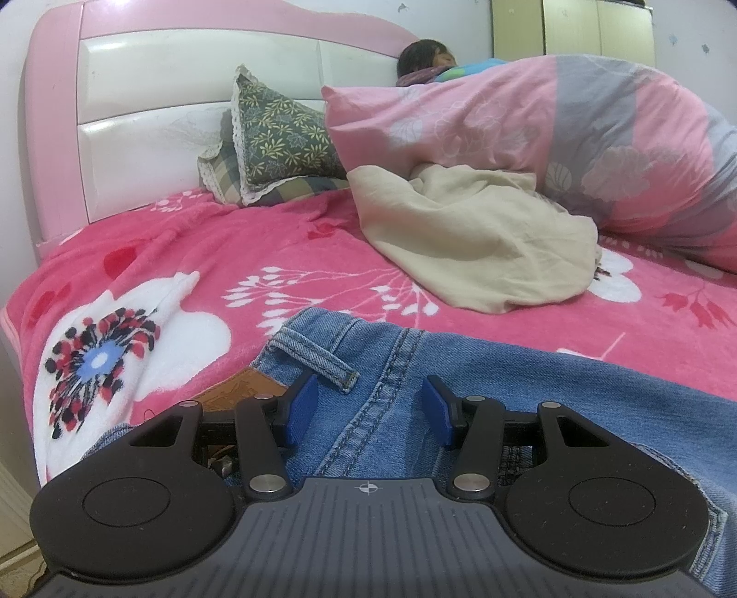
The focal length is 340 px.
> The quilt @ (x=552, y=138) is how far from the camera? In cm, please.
The depth is 39.0 cm.
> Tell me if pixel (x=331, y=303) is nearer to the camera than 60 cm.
yes
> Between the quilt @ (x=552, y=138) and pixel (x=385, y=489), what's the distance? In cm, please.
Approximately 48.9 cm.
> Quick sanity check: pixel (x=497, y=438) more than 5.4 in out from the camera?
no
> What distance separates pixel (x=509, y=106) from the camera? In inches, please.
About 15.5 in from the camera.
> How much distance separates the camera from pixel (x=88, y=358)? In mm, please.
Its depth is about 188 mm.
